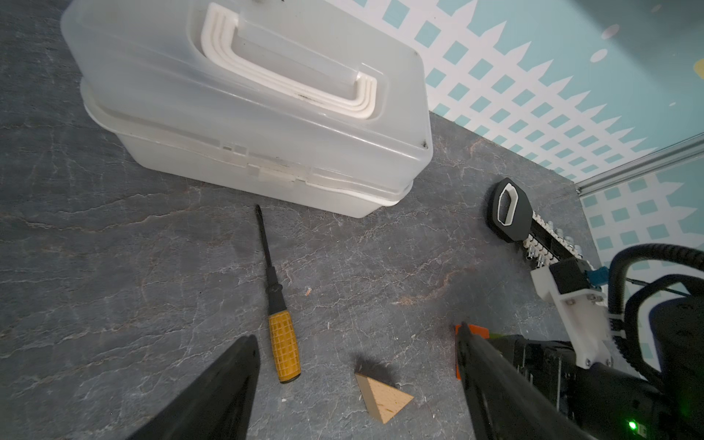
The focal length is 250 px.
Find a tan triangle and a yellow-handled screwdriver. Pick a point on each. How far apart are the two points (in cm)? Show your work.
Tan triangle: pixel (385, 399), depth ≈ 23.4 cm
Yellow-handled screwdriver: pixel (284, 344), depth ≈ 21.9 cm
Difference in the image plane ≈ 10.7 cm
Depth difference = 23.4 - 21.9 = 1.5 cm
Distance = √(difference in the image plane² + depth difference²) = √(10.7² + 1.5²) = 10.8 cm
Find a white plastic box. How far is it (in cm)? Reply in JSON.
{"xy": [262, 96], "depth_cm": 16.4}
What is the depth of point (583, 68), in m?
0.43
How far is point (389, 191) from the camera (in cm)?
24.7
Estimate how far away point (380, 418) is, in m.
0.23
